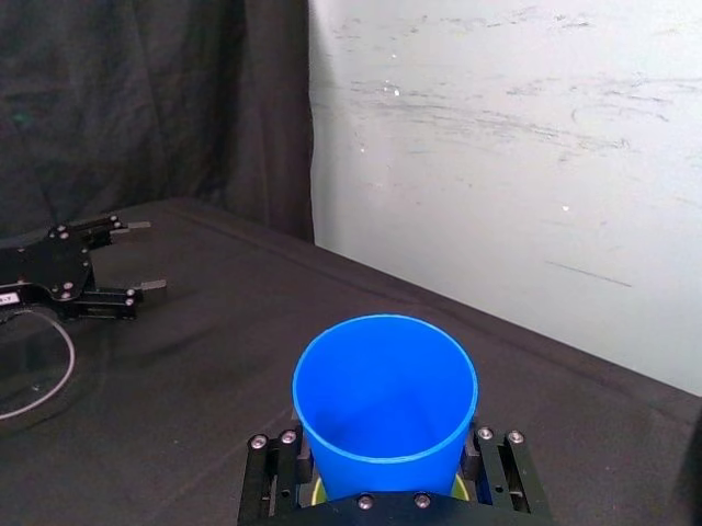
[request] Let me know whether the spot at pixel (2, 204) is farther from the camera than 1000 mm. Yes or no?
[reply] no
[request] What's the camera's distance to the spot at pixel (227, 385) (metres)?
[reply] about 0.368 m
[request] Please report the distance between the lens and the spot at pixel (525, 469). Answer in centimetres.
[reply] about 14.3 cm
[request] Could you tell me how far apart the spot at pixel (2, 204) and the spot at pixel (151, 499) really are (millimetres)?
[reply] about 600 mm
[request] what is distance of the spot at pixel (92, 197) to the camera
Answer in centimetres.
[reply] about 72.4 cm
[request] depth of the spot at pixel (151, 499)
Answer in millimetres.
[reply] about 274 mm
